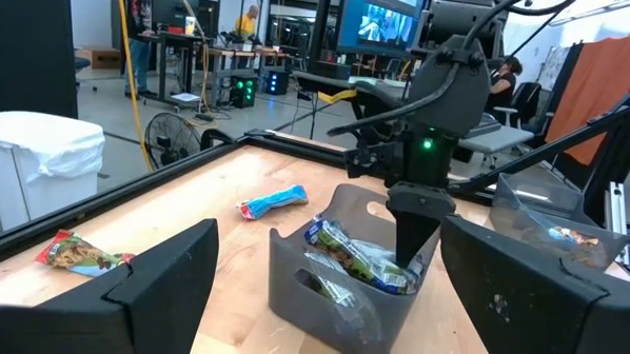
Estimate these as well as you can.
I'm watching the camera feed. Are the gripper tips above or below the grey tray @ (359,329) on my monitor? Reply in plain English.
The gripper tips appear above the grey tray @ (359,329) in the image.
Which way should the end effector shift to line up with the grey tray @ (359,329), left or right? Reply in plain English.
It's right for the grey tray @ (359,329).
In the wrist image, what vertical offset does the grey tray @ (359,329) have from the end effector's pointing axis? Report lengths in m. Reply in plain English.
It's 0.165 m down.
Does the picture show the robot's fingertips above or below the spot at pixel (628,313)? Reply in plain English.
In the picture, the robot's fingertips are above the spot at pixel (628,313).
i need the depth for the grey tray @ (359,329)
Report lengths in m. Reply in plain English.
That's 0.280 m.
